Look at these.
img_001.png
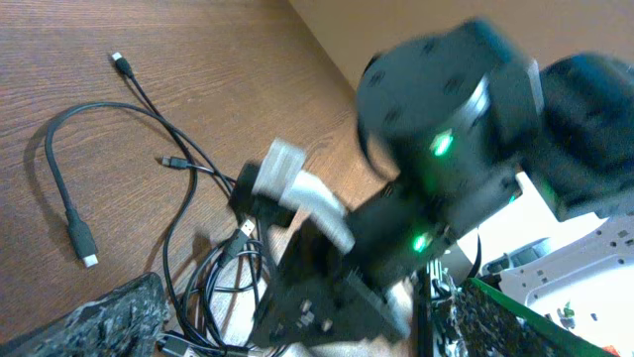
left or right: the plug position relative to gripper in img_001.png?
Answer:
left
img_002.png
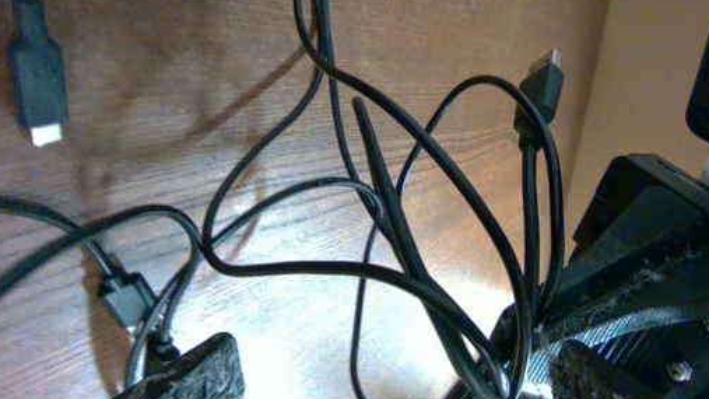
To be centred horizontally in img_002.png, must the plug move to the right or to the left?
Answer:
right
